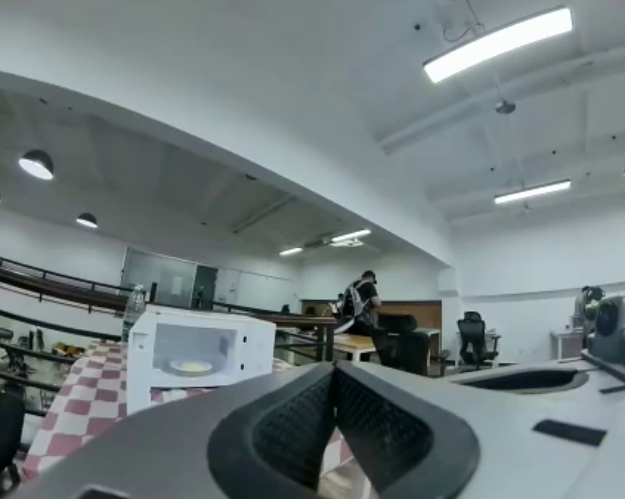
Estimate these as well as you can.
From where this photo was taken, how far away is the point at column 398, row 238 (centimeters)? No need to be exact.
~300 centimeters
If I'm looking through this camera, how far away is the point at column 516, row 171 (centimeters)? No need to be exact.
~270 centimeters
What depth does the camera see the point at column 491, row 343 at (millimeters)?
~2761 millimeters
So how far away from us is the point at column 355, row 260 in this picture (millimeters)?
~5856 millimeters
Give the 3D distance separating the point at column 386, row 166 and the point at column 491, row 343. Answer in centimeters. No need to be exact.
~325 centimeters
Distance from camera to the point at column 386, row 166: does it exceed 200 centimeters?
yes
